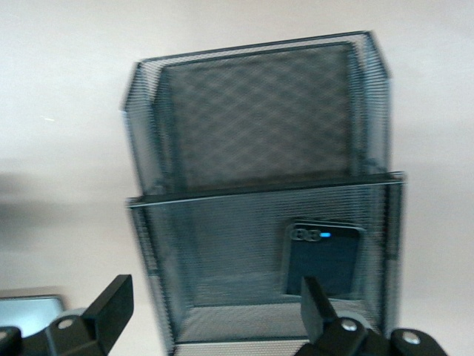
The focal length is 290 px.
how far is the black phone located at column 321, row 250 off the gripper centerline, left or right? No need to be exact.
9 cm to the right or so.
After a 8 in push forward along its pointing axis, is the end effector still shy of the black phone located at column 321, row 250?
no
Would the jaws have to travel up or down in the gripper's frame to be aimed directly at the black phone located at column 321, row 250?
Shift down.
